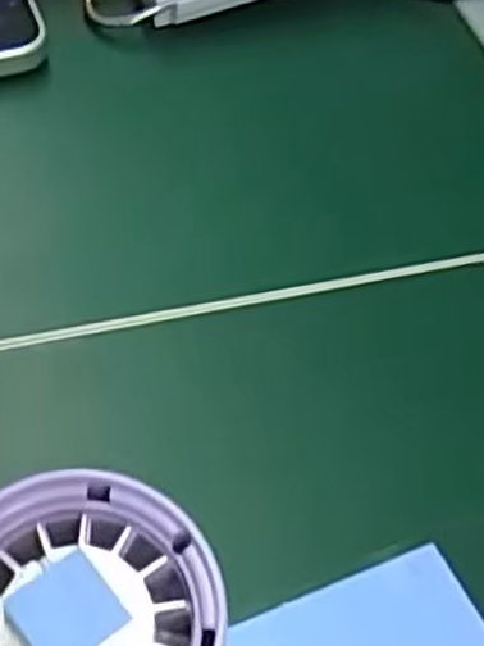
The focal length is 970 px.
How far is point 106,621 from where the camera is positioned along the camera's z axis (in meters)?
0.199

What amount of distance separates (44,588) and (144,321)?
130 millimetres

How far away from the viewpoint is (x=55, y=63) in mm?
378

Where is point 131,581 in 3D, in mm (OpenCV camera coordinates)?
(-24, 56, 207)

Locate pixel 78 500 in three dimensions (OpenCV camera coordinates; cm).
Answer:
(-3.7, 4.0, 21.3)

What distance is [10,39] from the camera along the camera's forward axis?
1.190 ft

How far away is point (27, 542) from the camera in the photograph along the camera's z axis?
8.41 inches

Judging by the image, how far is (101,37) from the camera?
0.390m

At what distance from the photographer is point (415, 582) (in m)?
0.276

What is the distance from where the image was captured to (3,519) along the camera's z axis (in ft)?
0.683

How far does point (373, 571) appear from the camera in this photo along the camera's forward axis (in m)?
0.276

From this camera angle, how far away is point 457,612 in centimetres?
27.3

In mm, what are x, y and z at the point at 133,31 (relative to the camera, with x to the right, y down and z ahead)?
(-45, -118, 394)
